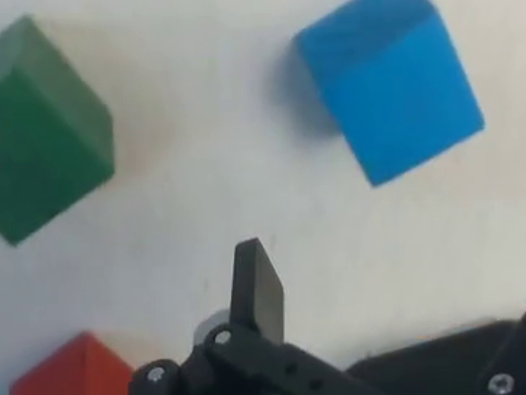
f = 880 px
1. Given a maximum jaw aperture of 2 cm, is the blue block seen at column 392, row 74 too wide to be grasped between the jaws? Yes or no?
Yes.
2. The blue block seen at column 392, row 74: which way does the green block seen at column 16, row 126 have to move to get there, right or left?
right
